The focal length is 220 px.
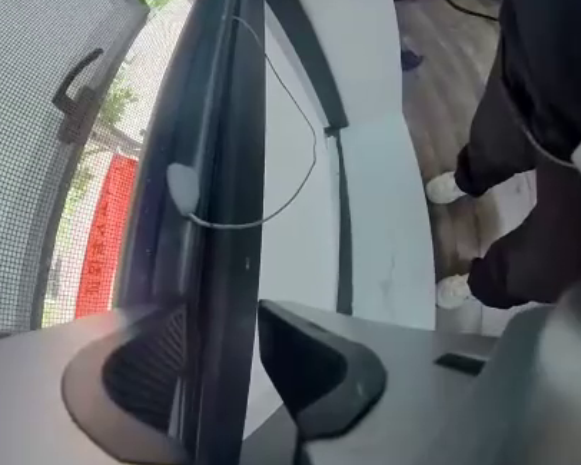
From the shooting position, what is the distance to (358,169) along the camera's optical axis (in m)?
0.955

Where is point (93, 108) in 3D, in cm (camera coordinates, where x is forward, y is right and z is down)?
(23.5, -33.9, -21.5)

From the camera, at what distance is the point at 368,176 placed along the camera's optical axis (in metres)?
0.940

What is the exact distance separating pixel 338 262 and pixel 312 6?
887 millimetres

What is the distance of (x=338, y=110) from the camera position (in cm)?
88.5

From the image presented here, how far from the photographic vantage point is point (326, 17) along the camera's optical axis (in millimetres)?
460

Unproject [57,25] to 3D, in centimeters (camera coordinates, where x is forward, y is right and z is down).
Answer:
(11.9, -38.2, -35.9)

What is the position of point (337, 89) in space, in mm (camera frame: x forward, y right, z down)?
(757, 212, -545)

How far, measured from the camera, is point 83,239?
9.75 inches

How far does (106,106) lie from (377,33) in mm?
791

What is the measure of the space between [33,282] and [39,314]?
1.95 inches

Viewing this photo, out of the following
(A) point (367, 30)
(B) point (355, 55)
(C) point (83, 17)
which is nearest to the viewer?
(C) point (83, 17)

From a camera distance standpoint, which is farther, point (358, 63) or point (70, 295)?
point (358, 63)

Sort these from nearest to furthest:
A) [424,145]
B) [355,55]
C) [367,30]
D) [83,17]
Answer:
1. [83,17]
2. [367,30]
3. [355,55]
4. [424,145]

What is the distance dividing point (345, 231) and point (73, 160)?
916 mm

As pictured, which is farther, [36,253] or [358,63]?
[358,63]

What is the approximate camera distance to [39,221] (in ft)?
0.606

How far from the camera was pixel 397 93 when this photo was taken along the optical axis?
0.792 meters

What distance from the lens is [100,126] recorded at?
0.257 meters

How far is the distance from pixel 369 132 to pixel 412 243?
520mm

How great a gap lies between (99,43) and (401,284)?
1186 mm

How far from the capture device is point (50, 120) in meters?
0.177

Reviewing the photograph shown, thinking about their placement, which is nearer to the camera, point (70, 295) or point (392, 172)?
point (70, 295)
